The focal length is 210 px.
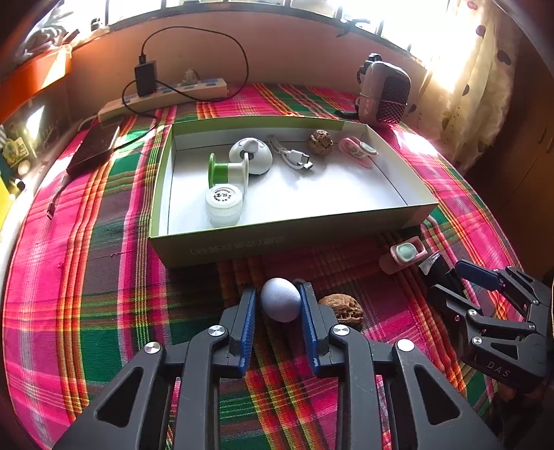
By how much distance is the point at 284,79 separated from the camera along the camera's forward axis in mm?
430

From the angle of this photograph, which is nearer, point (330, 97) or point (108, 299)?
point (108, 299)

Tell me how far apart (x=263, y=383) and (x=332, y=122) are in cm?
26.4

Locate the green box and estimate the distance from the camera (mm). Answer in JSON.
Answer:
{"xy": [277, 239], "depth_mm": 132}

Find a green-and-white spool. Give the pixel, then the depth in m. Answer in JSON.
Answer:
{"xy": [229, 171], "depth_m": 0.155}

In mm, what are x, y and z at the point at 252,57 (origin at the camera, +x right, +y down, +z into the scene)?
(-56, -409, 362)

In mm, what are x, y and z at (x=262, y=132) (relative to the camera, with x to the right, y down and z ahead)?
(-16, -114, 215)

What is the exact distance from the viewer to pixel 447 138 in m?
0.55

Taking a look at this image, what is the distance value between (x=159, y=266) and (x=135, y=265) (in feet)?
0.06

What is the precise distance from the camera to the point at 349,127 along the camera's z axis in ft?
0.77

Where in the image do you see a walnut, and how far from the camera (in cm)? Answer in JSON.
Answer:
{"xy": [341, 312], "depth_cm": 10.6}

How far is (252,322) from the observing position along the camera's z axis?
3.73 inches

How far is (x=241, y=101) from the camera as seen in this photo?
31.6 cm

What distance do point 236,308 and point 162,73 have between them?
0.51 m

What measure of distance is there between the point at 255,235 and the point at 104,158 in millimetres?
226

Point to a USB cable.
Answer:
(294,158)

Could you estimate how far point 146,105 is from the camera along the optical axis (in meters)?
0.27

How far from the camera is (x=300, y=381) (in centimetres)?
10.0

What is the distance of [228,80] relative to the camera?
393 millimetres

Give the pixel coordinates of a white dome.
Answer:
(253, 154)

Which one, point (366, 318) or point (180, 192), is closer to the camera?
point (366, 318)

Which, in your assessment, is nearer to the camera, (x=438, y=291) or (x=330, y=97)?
(x=438, y=291)

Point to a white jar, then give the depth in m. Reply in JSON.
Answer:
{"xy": [223, 206], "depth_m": 0.139}
